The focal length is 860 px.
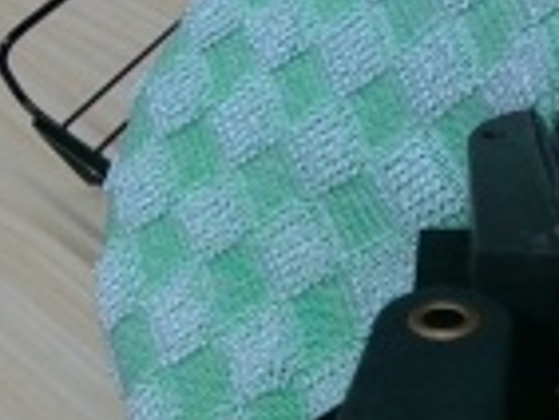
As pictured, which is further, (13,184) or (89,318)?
(13,184)

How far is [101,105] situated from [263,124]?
20.7cm

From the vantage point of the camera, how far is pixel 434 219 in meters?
0.119

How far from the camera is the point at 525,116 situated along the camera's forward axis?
110mm

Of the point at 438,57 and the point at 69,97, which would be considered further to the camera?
the point at 69,97

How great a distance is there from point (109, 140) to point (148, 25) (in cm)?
5.7

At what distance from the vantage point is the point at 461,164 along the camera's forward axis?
0.390ft

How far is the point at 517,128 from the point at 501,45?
0.065 ft

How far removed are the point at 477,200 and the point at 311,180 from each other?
5.5cm

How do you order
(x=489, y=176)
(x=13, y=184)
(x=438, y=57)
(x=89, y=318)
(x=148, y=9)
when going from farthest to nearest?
(x=148, y=9)
(x=13, y=184)
(x=89, y=318)
(x=438, y=57)
(x=489, y=176)

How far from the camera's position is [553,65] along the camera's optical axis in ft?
0.371

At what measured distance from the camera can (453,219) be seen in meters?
0.117

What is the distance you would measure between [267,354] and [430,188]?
0.036 metres

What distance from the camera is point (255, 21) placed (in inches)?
6.30

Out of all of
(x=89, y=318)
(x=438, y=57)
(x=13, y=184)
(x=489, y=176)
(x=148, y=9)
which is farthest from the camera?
(x=148, y=9)

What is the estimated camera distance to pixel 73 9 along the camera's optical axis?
37.7 centimetres

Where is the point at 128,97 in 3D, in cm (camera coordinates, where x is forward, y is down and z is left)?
(34.2, -4.3, 5.5)

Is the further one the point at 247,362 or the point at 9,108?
the point at 9,108

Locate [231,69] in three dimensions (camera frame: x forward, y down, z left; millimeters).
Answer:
(160, -26, 8)

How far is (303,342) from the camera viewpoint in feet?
0.430

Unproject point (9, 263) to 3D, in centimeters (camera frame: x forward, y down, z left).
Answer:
(32.1, 1.7, 8.8)

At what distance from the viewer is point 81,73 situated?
1.171 feet

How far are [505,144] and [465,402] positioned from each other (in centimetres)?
4.4
